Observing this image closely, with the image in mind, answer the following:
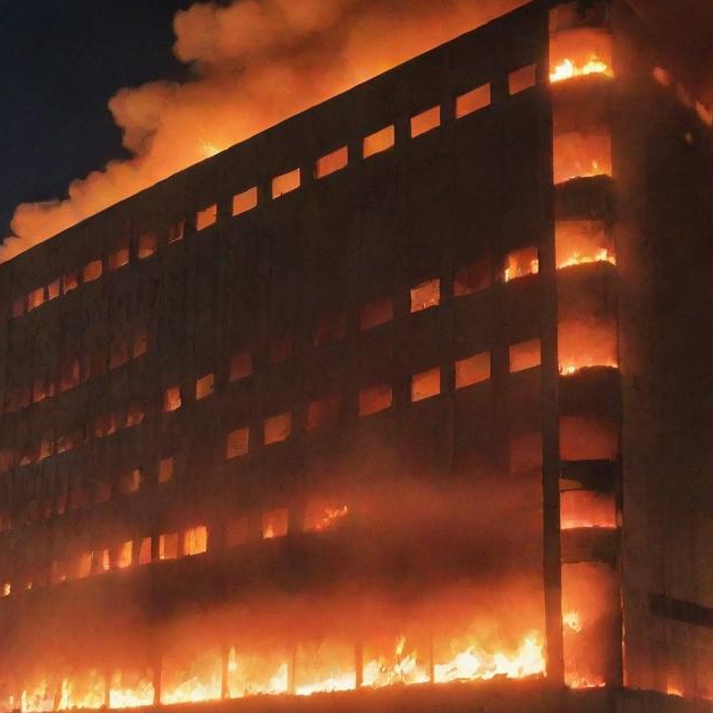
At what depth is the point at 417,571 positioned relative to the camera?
56.3 meters

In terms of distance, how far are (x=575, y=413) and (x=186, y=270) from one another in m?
27.9

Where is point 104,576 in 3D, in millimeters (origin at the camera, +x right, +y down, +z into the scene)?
(-13814, 12074, 74560)

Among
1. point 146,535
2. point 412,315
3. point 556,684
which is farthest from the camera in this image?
point 146,535

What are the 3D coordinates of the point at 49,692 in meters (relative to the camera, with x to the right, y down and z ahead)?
(-17.60, 19.23, 77.77)

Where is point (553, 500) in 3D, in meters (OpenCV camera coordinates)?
(7.51, 5.48, 51.49)

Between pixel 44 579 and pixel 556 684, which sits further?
pixel 44 579

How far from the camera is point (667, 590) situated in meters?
54.1

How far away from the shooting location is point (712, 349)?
61.1m

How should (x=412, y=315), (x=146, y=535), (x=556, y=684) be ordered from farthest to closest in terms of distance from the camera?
(x=146, y=535) → (x=412, y=315) → (x=556, y=684)

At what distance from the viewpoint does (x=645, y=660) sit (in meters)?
51.7

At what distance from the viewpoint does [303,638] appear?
2406 inches

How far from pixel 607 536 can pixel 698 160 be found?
2091cm

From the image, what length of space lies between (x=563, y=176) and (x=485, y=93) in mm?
5921

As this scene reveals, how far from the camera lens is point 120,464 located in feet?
247

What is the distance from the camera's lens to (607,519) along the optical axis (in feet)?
169

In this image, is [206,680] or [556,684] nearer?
[556,684]

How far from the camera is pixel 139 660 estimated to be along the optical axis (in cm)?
7116

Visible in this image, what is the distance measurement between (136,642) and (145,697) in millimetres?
3005

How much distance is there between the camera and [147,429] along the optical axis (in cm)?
7357

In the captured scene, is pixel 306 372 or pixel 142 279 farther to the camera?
pixel 142 279

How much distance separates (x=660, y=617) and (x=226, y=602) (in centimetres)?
2235

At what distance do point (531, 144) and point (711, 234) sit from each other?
38.7 feet
